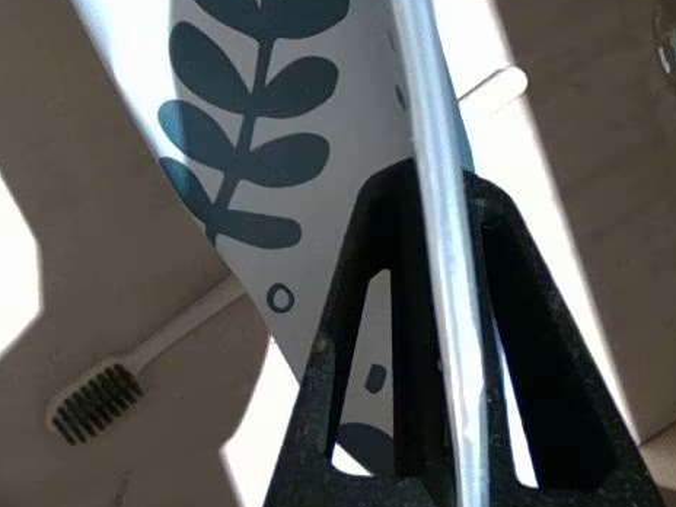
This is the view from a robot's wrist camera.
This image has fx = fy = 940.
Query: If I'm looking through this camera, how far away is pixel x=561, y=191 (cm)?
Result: 31.6 centimeters
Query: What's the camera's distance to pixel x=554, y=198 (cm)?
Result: 31.5 centimeters
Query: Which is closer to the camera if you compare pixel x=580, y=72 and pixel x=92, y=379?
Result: pixel x=92, y=379
